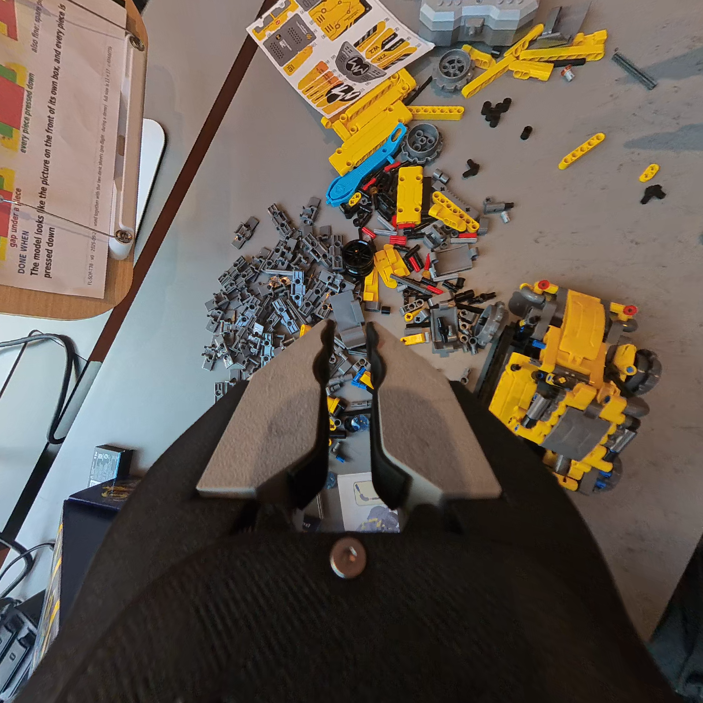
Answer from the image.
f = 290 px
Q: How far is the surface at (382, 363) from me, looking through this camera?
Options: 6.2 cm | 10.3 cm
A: 10.3 cm
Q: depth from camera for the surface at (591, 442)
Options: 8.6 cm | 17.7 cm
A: 17.7 cm
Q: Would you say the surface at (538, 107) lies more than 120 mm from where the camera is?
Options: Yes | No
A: Yes
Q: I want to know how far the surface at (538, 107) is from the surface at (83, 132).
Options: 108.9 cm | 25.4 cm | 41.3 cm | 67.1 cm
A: 41.3 cm
